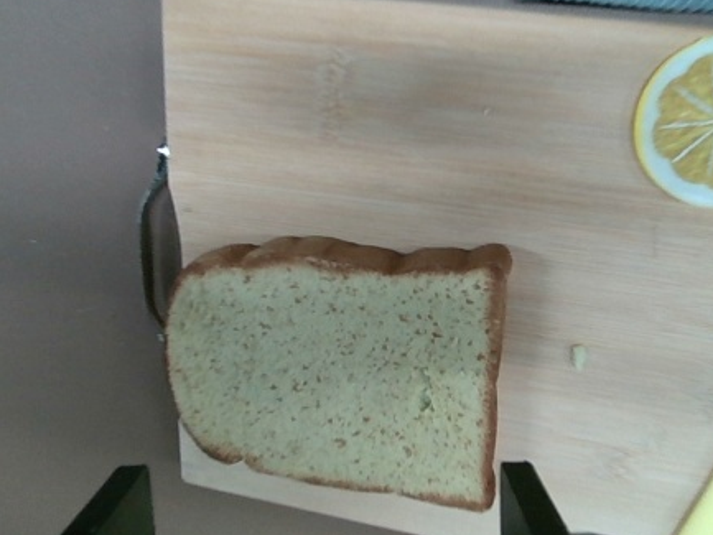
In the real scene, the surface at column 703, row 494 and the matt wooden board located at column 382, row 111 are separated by 20.6cm, point to point.
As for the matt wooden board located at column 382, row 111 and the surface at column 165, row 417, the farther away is the surface at column 165, row 417.
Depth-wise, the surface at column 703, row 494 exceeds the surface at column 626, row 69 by 5.5cm.
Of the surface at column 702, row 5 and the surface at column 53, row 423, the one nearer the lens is the surface at column 702, row 5.
